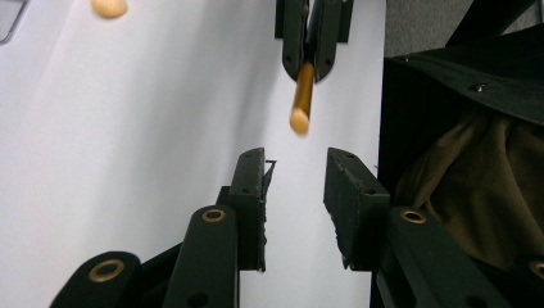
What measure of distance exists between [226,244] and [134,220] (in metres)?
0.17

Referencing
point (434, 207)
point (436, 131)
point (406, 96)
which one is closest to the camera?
point (434, 207)

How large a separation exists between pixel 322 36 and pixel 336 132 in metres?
0.11

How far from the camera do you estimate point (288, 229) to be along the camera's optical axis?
0.668 feet

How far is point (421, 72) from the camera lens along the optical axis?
34.4 cm

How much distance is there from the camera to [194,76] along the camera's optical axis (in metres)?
0.23

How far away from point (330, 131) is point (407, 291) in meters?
0.17

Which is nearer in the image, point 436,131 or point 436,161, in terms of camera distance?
point 436,161

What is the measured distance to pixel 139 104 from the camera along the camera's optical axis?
0.22m

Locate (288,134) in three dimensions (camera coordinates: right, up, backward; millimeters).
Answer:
(12, 16, -219)

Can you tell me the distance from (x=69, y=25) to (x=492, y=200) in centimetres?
39.6

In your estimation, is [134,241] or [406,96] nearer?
[134,241]

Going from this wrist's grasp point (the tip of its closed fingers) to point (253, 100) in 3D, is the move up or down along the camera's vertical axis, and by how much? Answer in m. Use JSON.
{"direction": "up", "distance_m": 0.051}

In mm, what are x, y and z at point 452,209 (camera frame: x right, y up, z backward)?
(174, -54, -267)

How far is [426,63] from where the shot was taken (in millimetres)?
352

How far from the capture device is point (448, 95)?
32.7cm

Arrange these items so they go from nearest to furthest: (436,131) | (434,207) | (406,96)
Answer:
(434,207) → (436,131) → (406,96)

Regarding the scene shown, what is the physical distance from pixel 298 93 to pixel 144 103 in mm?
155

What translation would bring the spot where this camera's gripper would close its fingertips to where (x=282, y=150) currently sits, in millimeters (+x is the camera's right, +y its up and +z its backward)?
(-1, 10, -103)

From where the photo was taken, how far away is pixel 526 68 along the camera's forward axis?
0.27m

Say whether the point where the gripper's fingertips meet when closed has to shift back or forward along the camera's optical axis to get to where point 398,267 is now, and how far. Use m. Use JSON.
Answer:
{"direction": "back", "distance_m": 0.045}

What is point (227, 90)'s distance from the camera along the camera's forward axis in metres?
0.23

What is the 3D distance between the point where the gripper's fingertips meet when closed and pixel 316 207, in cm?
10.2

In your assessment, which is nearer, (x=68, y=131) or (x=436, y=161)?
(x=68, y=131)

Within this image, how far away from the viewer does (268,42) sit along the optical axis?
237mm

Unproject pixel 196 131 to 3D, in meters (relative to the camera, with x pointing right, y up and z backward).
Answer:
(-0.059, 0.018, -0.218)

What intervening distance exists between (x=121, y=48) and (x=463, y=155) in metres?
0.33
